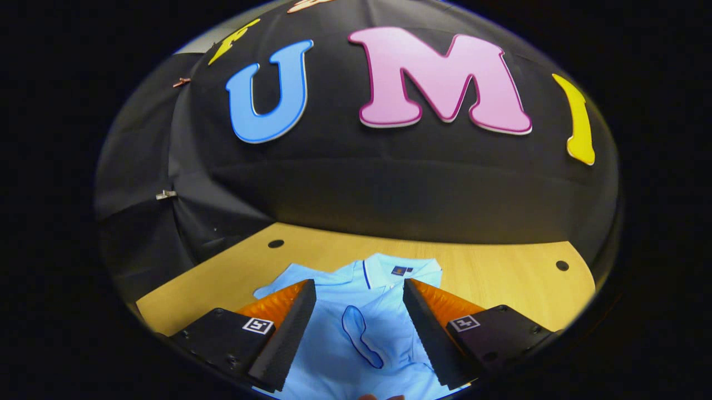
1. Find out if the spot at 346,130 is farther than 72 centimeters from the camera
No
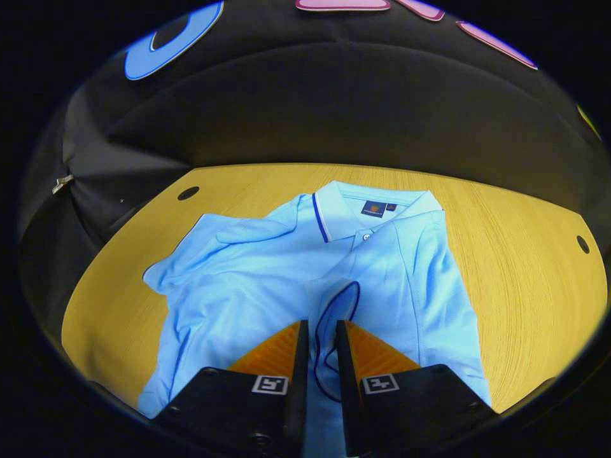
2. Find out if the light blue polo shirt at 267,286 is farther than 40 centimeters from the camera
No
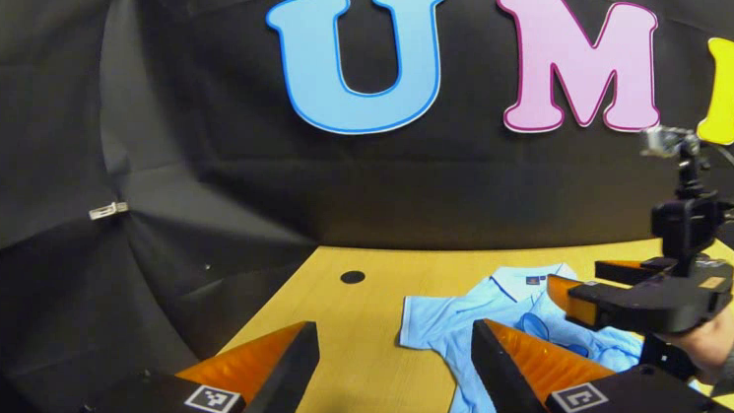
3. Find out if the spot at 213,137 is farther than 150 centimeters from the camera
No
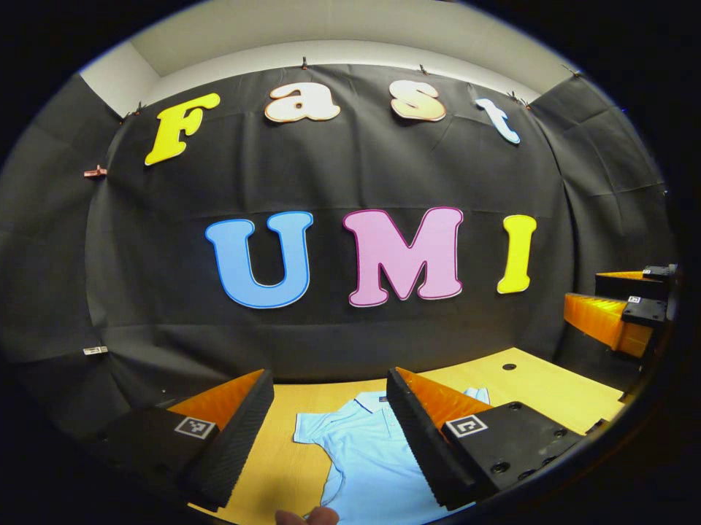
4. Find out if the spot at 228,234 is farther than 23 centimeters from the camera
Yes
